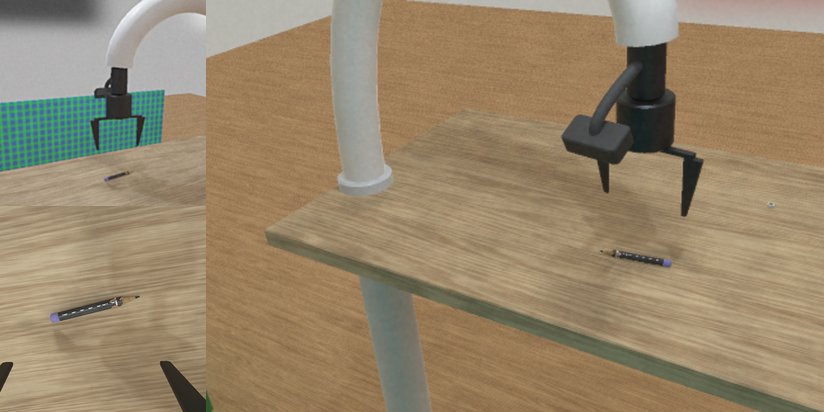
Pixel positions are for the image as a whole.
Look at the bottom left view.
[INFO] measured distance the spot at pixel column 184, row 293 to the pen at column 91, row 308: 9.9 centimetres.
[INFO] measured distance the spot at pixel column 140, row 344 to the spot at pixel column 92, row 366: 6.5 centimetres.
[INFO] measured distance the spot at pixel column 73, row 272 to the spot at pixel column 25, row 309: 6.7 centimetres.
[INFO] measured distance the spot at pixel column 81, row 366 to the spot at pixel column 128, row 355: 6.0 centimetres.
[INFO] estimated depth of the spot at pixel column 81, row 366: 25.7 centimetres.
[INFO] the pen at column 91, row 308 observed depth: 21.3 centimetres.
